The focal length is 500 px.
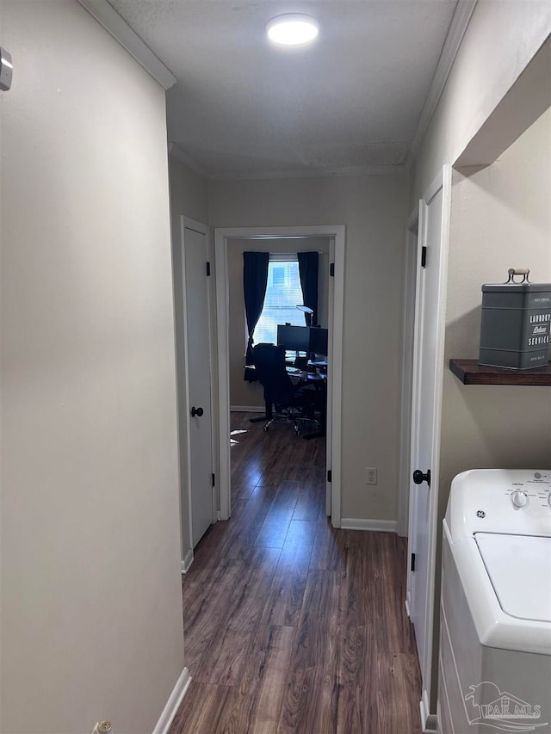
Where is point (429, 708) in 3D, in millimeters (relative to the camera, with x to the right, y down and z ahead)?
(569, 1265, 1868)

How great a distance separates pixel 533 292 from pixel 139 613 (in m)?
1.56

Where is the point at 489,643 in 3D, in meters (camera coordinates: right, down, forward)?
(0.43, 0.56, 1.02)

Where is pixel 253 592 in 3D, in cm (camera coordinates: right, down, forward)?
(-12, 125, 279)

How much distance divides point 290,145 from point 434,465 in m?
1.84

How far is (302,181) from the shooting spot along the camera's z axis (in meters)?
3.29

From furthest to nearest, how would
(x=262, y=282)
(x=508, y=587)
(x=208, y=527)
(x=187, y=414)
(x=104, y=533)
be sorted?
1. (x=262, y=282)
2. (x=208, y=527)
3. (x=187, y=414)
4. (x=104, y=533)
5. (x=508, y=587)

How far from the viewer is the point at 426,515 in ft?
6.70

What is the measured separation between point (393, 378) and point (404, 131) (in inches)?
60.2

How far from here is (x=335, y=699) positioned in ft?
6.73

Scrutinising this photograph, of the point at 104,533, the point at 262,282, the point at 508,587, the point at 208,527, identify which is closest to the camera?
the point at 508,587

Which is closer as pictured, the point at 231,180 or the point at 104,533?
the point at 104,533

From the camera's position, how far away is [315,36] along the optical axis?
1517mm

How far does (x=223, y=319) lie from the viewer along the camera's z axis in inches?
137

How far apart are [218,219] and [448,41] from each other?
2067mm

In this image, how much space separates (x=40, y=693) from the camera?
114cm

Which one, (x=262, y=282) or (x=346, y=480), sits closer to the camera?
(x=346, y=480)

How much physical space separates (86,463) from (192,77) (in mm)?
1406

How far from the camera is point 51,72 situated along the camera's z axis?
1154mm

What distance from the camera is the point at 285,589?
9.22 ft

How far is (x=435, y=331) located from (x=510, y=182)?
556 mm

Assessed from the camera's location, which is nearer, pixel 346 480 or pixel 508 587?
pixel 508 587

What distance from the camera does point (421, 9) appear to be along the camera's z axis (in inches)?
54.3
